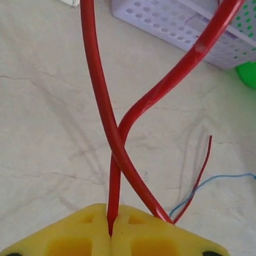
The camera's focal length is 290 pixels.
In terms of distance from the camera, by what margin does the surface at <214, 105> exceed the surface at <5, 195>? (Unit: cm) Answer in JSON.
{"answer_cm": 21.6}
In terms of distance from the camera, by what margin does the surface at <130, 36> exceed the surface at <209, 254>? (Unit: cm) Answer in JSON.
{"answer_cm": 30.5}
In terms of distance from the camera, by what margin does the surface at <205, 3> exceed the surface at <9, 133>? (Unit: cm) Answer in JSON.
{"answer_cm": 26.9}
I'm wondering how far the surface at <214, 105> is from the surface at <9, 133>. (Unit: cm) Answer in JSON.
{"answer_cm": 31.1}
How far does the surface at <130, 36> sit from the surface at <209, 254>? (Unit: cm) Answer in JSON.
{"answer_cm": 33.8}
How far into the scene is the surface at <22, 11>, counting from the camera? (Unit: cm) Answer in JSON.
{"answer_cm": 28.1}
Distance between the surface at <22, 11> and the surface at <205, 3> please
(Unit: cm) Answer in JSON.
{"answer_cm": 35.4}
